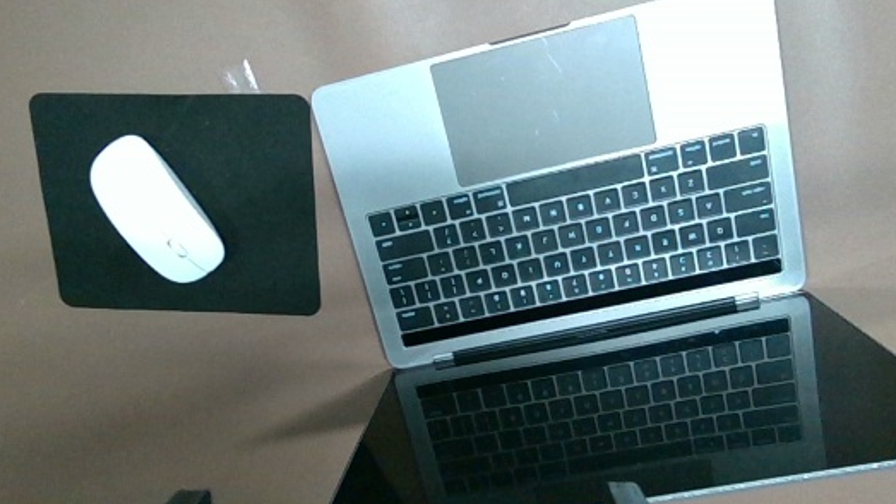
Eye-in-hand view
[request] Of the mouse and the laptop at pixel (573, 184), which is farther away from the fingertips on the gripper?
[reply] The mouse
[request] Need to move the gripper toward the trackpad — which way sideways should it go?
[reply] Right
[request] On screen, must the trackpad move down or up to reach the laptop?
[reply] Down
